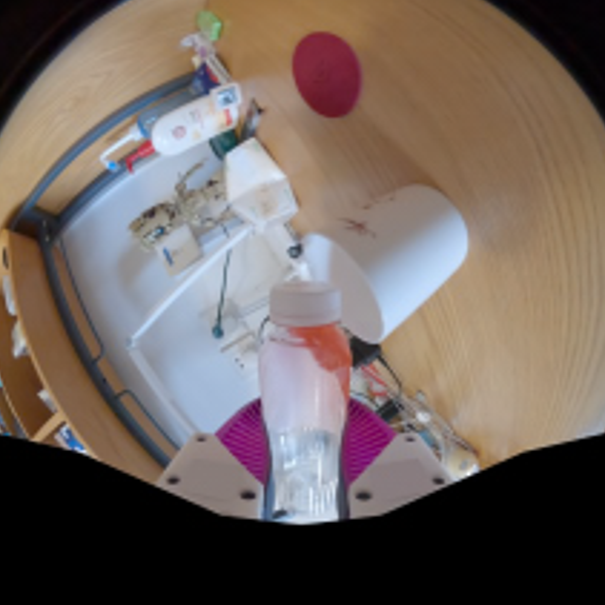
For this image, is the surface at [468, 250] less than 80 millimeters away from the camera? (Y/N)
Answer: N.
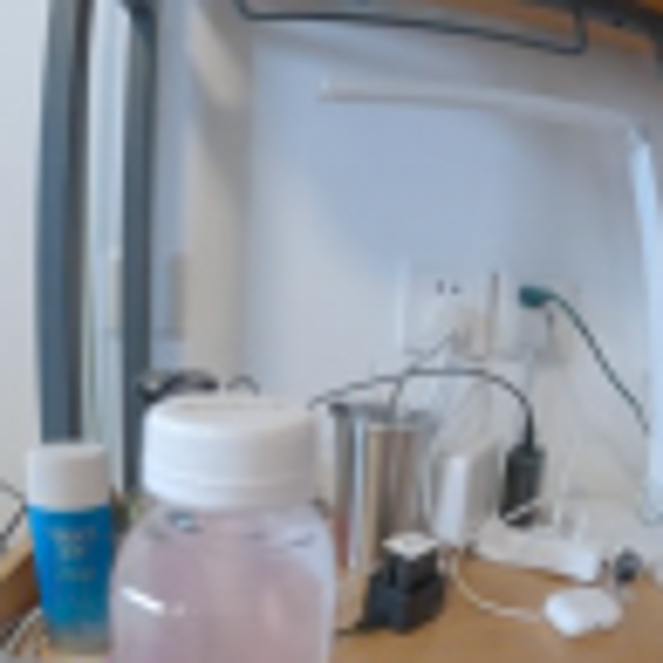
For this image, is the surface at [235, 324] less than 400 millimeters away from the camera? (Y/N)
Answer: N.
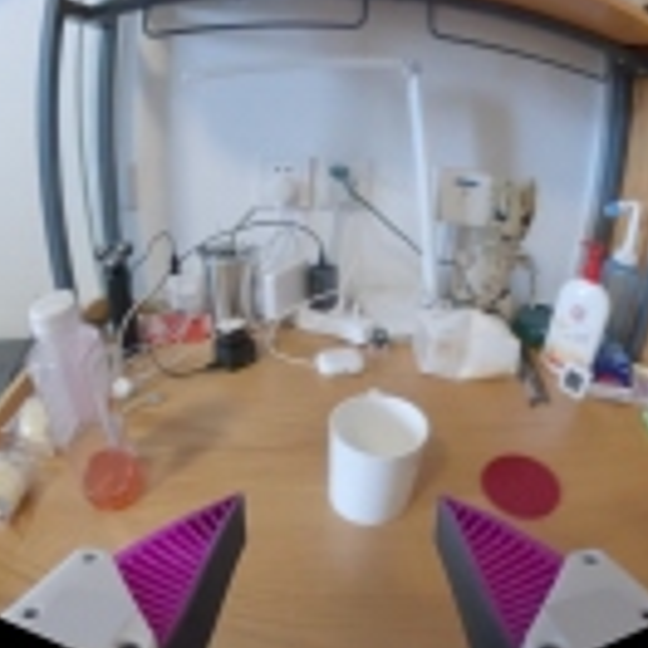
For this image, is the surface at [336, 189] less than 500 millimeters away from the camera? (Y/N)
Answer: N.
